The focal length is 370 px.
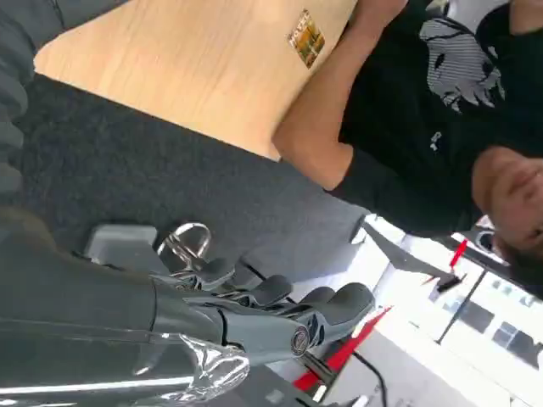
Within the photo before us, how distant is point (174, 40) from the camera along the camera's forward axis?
0.397 m

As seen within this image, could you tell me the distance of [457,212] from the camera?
0.637m

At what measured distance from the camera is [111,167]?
1196mm

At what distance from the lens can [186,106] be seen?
45.3 cm

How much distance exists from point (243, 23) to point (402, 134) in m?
0.358

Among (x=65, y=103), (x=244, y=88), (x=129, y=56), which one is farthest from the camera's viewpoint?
(x=65, y=103)

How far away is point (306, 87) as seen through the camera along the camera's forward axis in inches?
23.74

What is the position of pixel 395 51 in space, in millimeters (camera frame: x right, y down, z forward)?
(235, -288, 698)

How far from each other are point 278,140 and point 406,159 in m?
0.240

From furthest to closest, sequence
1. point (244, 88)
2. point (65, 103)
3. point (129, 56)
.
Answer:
1. point (65, 103)
2. point (244, 88)
3. point (129, 56)

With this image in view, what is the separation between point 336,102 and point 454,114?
22.8cm

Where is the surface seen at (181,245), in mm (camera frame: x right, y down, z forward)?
(-412, 191, 1663)

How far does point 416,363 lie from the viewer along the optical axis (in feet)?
14.710

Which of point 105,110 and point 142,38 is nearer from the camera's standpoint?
point 142,38

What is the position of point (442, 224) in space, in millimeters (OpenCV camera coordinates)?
(298, 36, 643)

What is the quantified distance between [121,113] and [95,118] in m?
0.082

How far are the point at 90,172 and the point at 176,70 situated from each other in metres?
0.868

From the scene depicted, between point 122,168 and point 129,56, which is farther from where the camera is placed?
point 122,168

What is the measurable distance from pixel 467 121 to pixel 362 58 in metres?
0.218

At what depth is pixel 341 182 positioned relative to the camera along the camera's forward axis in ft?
2.009

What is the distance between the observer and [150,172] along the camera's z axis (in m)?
1.325

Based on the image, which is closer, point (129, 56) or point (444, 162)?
point (129, 56)

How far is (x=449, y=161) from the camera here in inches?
25.44
